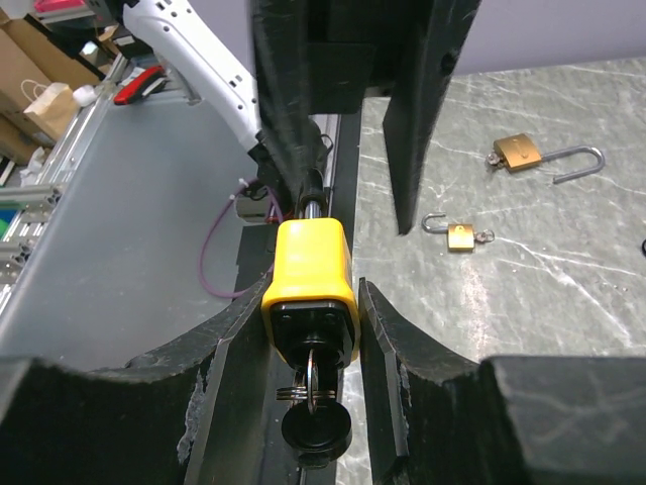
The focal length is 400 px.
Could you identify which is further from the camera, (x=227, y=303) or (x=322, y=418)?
(x=227, y=303)

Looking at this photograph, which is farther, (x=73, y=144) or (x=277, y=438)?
(x=73, y=144)

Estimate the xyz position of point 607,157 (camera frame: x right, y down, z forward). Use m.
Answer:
(0.386, -0.116, 0.547)

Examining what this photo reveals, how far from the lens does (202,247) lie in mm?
596

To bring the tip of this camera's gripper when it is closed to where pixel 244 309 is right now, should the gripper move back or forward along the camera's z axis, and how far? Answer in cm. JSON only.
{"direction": "back", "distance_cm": 4.0}

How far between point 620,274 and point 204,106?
73.0 cm

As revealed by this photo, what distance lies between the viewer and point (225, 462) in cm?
8.1

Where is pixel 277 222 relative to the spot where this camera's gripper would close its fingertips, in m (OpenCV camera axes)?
(-0.074, -0.044, 0.441)

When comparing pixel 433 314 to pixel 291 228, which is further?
pixel 433 314

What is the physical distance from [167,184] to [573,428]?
2.375ft

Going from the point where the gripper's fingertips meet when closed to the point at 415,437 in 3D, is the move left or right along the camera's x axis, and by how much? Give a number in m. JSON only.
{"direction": "right", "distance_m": 0.018}

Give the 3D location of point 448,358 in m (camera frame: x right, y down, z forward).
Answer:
(0.023, 0.023, 0.077)

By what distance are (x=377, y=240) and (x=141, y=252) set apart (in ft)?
1.193

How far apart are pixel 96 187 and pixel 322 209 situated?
70.6 centimetres

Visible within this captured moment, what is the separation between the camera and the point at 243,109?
459mm

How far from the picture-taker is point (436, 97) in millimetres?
177

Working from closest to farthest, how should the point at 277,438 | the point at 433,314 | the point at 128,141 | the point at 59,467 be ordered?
the point at 59,467, the point at 277,438, the point at 433,314, the point at 128,141

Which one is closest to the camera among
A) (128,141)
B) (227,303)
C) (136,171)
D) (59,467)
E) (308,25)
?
(59,467)

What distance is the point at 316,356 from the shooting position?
117 millimetres

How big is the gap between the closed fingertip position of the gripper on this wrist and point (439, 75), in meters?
0.108

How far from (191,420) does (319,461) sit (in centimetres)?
6.8

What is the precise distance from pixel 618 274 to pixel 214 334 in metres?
0.522

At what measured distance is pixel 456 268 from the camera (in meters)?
0.506

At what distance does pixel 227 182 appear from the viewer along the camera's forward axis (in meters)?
0.654

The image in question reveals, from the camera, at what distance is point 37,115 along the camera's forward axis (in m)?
1.930

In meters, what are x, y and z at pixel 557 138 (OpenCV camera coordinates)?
(0.335, -0.149, 0.579)

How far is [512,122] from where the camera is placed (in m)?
0.610
